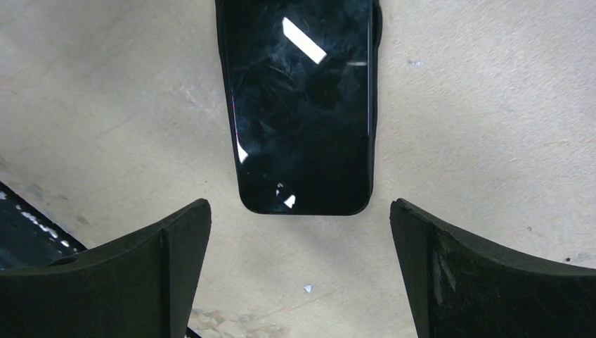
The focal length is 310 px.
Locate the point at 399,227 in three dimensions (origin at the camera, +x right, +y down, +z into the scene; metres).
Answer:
(0.043, 0.024, 0.137)

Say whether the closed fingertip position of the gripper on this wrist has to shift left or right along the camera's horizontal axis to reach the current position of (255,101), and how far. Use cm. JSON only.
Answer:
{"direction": "left", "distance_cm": 2.3}

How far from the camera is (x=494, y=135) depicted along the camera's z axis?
16.0cm

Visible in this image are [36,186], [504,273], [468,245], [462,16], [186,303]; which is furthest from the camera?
[36,186]

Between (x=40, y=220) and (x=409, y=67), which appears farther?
(x=40, y=220)

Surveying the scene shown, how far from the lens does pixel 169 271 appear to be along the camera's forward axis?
0.336 feet

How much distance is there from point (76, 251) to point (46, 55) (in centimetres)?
13.1

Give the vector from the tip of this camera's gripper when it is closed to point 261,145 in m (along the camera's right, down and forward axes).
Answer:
(-0.021, -0.031, 0.017)

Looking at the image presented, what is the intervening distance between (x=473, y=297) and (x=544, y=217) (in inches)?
5.19

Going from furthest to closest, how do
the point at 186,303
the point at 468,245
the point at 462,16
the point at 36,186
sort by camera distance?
the point at 36,186 > the point at 462,16 > the point at 186,303 > the point at 468,245

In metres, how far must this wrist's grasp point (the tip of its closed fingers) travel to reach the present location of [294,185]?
0.025

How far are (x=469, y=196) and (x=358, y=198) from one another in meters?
0.063

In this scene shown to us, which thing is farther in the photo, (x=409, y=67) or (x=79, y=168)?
(x=79, y=168)

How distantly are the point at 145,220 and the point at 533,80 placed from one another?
0.239 m

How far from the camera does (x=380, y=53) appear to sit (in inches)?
6.02

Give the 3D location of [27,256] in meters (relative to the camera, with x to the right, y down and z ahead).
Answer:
(-0.202, 0.060, 0.220)

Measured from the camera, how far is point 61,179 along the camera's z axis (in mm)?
200

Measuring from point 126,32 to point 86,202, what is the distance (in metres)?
0.115

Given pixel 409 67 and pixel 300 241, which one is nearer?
pixel 409 67

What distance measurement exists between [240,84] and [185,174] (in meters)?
0.069

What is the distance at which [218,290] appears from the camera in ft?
0.708

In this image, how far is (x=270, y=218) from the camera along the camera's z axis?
0.191 metres

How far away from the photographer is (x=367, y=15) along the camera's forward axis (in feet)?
0.459

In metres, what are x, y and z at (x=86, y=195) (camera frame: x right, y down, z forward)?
(-0.145, 0.014, 0.202)

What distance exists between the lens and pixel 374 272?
0.643ft

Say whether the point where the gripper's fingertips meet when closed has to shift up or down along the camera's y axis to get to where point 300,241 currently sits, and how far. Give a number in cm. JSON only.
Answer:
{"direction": "down", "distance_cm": 2.8}

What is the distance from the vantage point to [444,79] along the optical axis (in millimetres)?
154
